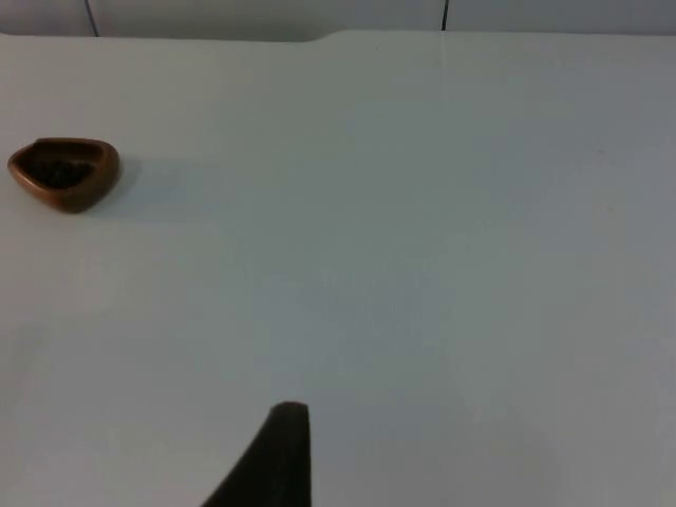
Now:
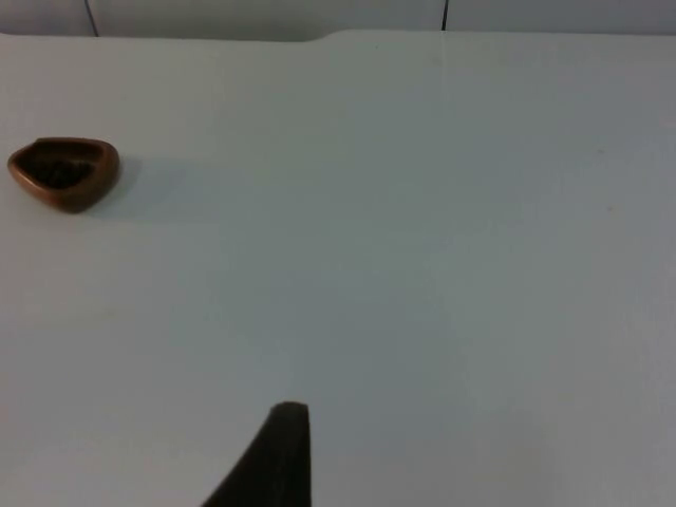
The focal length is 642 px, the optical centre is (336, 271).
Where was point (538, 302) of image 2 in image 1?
[538, 303]
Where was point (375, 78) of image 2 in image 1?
[375, 78]
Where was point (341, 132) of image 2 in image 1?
[341, 132]
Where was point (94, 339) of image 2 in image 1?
[95, 340]
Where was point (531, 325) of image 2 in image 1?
[531, 326]
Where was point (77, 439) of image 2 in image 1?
[78, 440]
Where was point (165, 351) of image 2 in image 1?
[165, 351]
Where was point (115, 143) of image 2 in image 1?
[114, 143]
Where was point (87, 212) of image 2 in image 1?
[87, 212]
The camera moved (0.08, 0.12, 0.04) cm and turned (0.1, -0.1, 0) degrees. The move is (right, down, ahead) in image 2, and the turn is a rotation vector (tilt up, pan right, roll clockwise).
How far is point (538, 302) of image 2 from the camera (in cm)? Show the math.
Same point in image 1: (538, 303)
Lens distortion: small
Without the rotation = (538, 303) rotated by (-0.1, 0.1, 0) degrees = (539, 304)
Shift in y = 304 − 302 = 2 px, too small to triangulate
Estimated depth ≈ 47.5 cm
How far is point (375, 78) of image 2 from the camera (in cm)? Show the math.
Same point in image 1: (375, 78)
Lens distortion: small
Without the rotation = (375, 78) rotated by (-0.1, 0.1, 0) degrees = (376, 79)
Shift in x = 376 − 375 = 1 px, too small to triangulate
Estimated depth ≈ 66.7 cm
